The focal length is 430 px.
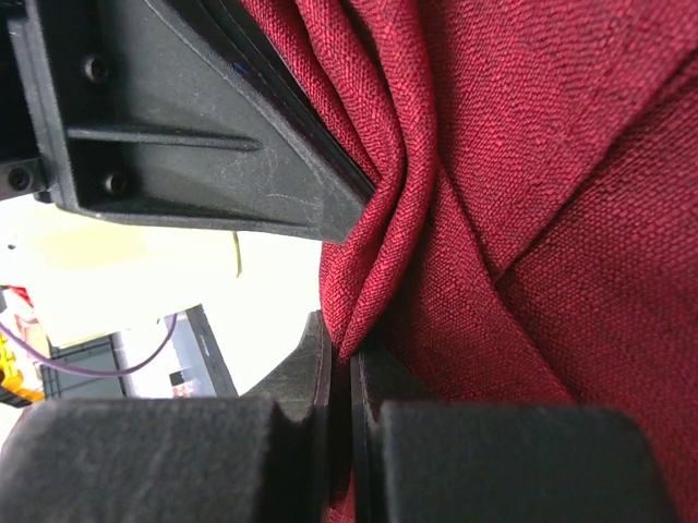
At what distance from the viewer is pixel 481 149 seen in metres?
0.096

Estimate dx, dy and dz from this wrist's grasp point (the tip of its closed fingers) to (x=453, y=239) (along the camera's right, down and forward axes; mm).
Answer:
(27, -26, -44)

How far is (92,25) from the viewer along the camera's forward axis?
109mm

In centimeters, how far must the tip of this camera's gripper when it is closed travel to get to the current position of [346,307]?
3.5

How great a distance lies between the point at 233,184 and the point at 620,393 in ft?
0.337

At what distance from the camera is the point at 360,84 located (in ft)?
0.336

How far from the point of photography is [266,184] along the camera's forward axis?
0.113m

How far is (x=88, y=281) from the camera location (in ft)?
0.748

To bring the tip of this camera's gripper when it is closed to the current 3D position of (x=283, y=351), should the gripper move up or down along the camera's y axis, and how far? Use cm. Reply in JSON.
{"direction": "down", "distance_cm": 3.0}

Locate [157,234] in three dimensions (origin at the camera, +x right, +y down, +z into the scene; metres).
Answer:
(-0.111, -0.018, 0.247)

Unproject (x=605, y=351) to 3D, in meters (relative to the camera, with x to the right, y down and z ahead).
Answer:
(0.051, 0.017, 0.085)

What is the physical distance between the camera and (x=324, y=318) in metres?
0.120

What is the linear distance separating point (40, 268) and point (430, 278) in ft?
0.672

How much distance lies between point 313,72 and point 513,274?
0.070m

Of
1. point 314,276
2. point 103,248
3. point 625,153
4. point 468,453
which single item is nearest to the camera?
point 468,453

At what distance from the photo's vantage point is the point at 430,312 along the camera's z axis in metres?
0.118

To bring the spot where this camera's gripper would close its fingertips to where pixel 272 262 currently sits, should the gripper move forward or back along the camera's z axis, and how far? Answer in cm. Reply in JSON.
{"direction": "forward", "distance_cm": 8.0}

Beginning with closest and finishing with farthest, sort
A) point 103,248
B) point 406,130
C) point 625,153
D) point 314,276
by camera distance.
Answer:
1. point 625,153
2. point 406,130
3. point 314,276
4. point 103,248

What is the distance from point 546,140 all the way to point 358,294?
2.29 inches

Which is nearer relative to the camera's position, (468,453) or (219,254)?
(468,453)

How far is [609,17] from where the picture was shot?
68 mm

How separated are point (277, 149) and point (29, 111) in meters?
0.075

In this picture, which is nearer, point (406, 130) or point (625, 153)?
point (625, 153)

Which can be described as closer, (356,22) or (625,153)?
(625,153)

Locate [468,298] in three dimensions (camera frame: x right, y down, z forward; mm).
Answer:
(30, 8, 107)

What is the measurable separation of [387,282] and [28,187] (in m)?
0.100

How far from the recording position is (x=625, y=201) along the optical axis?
0.250 ft
